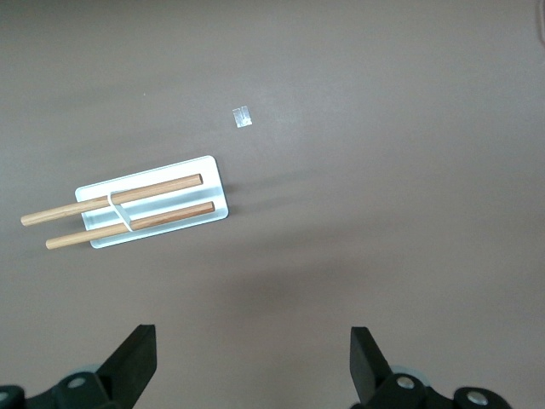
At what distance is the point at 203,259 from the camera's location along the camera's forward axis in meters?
0.561

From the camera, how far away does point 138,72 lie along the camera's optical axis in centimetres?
52.8

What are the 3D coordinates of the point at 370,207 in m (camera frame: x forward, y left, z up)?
(0.548, -0.159, 0.001)

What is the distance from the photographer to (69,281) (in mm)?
569

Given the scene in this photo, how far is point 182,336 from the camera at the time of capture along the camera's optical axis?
0.577m

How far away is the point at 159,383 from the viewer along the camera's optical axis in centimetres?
58.8

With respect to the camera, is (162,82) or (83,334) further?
(83,334)

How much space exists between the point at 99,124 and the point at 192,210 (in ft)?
0.797

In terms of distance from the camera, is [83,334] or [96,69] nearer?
[96,69]

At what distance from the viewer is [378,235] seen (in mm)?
553

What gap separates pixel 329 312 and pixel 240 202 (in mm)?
244

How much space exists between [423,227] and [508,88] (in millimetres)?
259

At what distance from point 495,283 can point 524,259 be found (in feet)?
0.207

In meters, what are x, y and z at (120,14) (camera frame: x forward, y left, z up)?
(0.517, 0.245, 0.306)

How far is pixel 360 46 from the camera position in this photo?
519mm

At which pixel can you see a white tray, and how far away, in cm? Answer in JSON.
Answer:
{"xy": [213, 183], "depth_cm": 54.5}

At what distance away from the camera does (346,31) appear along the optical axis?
1.696 ft

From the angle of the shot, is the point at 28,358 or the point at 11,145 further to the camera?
the point at 28,358
